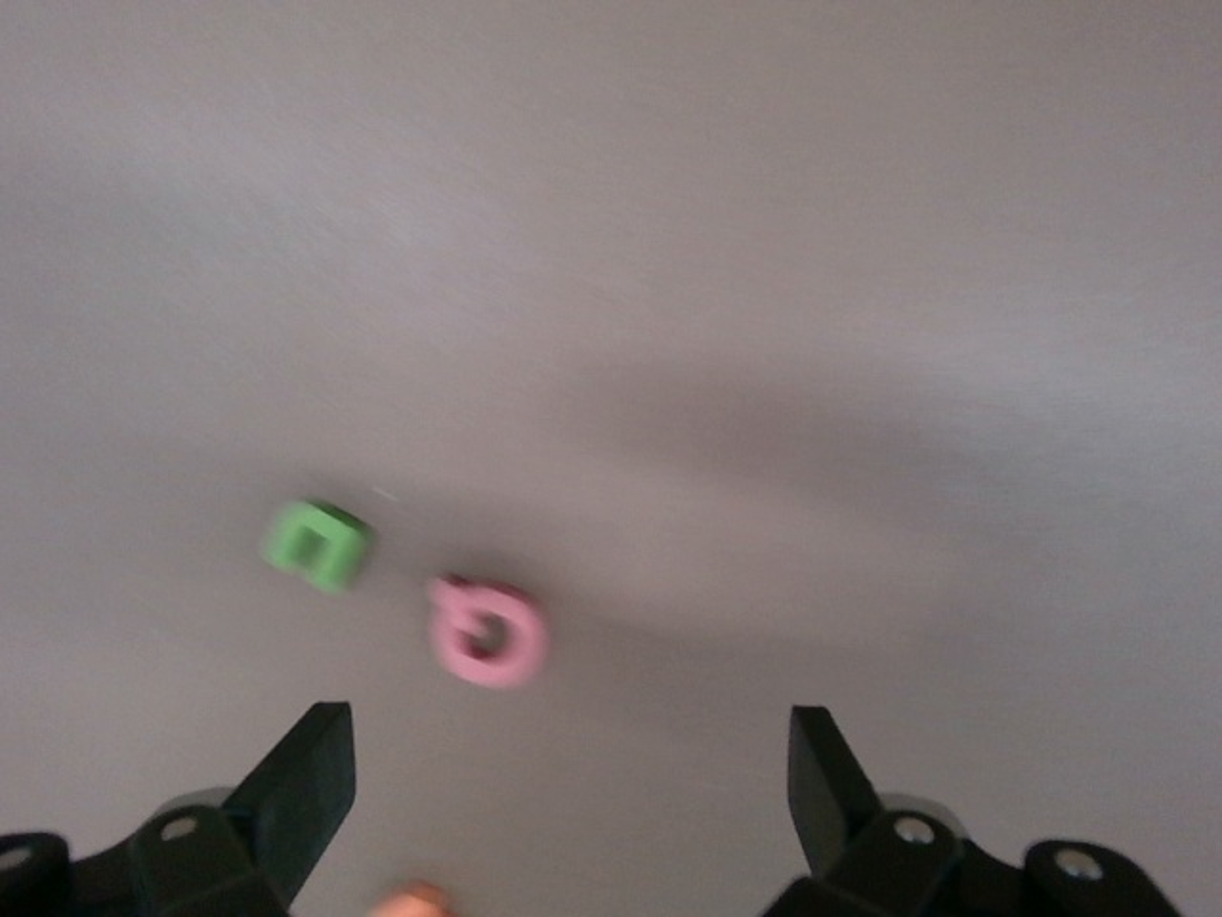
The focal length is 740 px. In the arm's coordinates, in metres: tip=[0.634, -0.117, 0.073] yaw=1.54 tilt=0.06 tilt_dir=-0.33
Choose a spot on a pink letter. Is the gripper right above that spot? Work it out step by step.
Pink letter: at (491, 635)
Going straight down, the gripper lands at: (590, 622)
Gap right in the picture ≈ -0.033 m
Gap up in the picture ≈ -0.004 m
Picture right, in the arm's axes = (cos(yaw), sin(yaw)) = (cos(1.54), sin(1.54)) = (0.031, 1.000)
Picture up, in the arm's axes = (-sin(yaw), cos(yaw)) = (-1.000, 0.031)
Move = gap right × picture right + gap up × picture up = -0.033 × (0.031, 1.000) + (-0.004) × (-1.000, 0.031) = (0.003, -0.033) m
Target = tip + move = (0.634, -0.117) + (0.003, -0.033) = (0.637, -0.150) m
Distance to move = √(0.003² + (-0.033)²) = 0.033 m
Lined up (within 0.02 m)? 0.033 ≥ 0.02, so no
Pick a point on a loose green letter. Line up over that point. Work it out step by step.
Loose green letter: at (319, 545)
Going straight down, the gripper lands at: (590, 622)
Gap right in the picture ≈ -0.087 m
Gap up in the picture ≈ 0.026 m
Picture right, in the arm's axes = (cos(yaw), sin(yaw)) = (cos(1.54), sin(1.54)) = (0.031, 1.000)
Picture up, in the arm's axes = (-sin(yaw), cos(yaw)) = (-1.000, 0.031)
Move = gap right × picture right + gap up × picture up = -0.087 × (0.031, 1.000) + 0.026 × (-1.000, 0.031) = (-0.029, -0.086) m
Target = tip + move = (0.634, -0.117) + (-0.029, -0.086) = (0.605, -0.203) m
Distance to move = √((-0.029)² + (-0.086)²) = 0.091 m
Lined up to begin with (within 0.02 m)? 0.091 ≥ 0.02, so no
